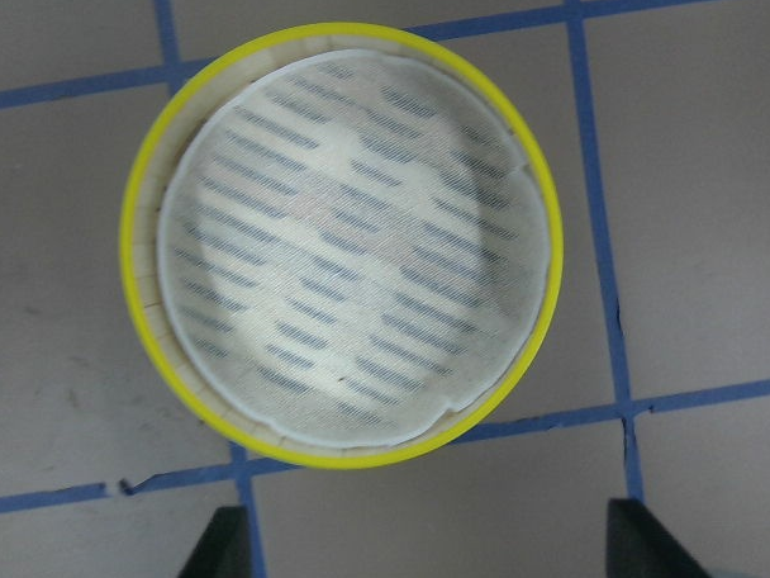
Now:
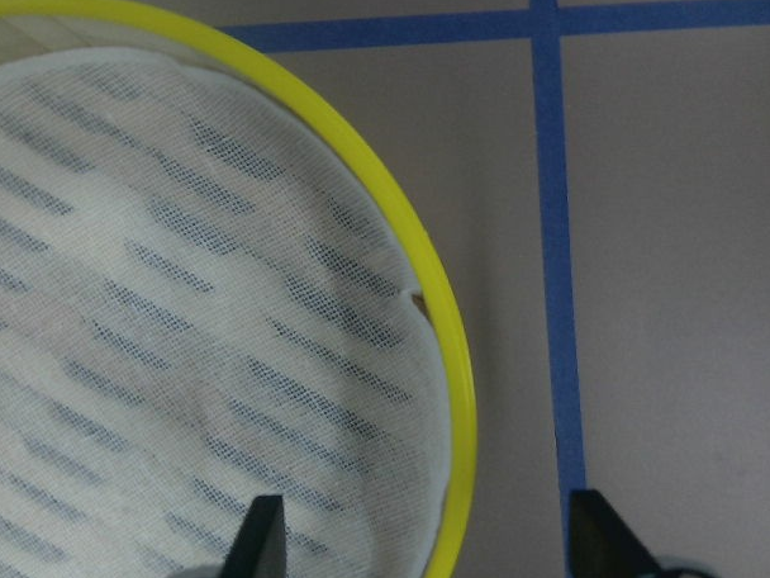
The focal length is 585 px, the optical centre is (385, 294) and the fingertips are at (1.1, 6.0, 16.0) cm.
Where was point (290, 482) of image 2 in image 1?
[451, 289]
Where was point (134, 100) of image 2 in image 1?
[352, 79]
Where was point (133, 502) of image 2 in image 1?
[364, 309]
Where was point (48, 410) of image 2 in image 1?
[313, 260]
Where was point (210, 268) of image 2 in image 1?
[399, 171]
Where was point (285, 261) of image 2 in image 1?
[440, 163]
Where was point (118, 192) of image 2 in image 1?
[345, 132]
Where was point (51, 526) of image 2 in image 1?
[318, 327]
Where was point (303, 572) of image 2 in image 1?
[462, 341]
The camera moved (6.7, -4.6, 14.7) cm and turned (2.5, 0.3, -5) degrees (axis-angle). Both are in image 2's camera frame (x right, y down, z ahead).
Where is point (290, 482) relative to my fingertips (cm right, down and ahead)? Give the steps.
Same point in image 1: (451, 289)
Lens distortion: small
Without the rotation = (451, 289) rotated by (-2.5, -0.3, 5) degrees = (447, 320)
Parallax in y = 320 - 482 = -162 px
Pixels from centre = 320 - 294 = 26 px
Depth = (focal length * move down - pixels from centre * move ahead) / parallax = (585 * (-4.6) - 26 * 14.7) / (-162) = (-2691 - 382.2) / (-162) = -3073.2 / (-162) = 19.0 cm
Right of the camera = (x - centre x) * depth / focal length = (290 - 385) * 19.0 / 585 = -3.1 cm
Down from the camera = (y - centre y) * depth / focal length = (482 - 294) * 19.0 / 585 = 6.1 cm
From the fingertips = (right, down, depth) - fingertips = (-3.1, 6.1, 19.0) - (1.1, 6.0, 16.0) = (-4.2, 0.1, 3.0) cm
If I closed now, would that point be between the fingertips? no
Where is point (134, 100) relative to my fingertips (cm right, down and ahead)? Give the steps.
Same point in image 1: (352, 79)
Lens distortion: small
Without the rotation = (352, 79) rotated by (-2.5, -0.3, 5) degrees = (367, 105)
Parallax in x = 367 - 134 = 233 px
Pixels from centre = 367 - 385 = -18 px
Depth = (focal length * move right - pixels from centre * move ahead) / parallax = (585 * 6.7 - (-18) * 14.7) / 233 = (3919.5 - (-264.6)) / 233 = 4184.1 / 233 = 18.0 cm
Right of the camera = (x - centre x) * depth / focal length = (134 - 385) * 18.0 / 585 = -7.7 cm
Down from the camera = (y - centre y) * depth / focal length = (100 - 294) * 18.0 / 585 = -6.0 cm
From the fingertips = (right, down, depth) - fingertips = (-7.7, -6.0, 18.0) - (1.1, 6.0, 16.0) = (-8.8, -12.0, 2.0) cm
If I closed now, would that point be between the fingertips? no
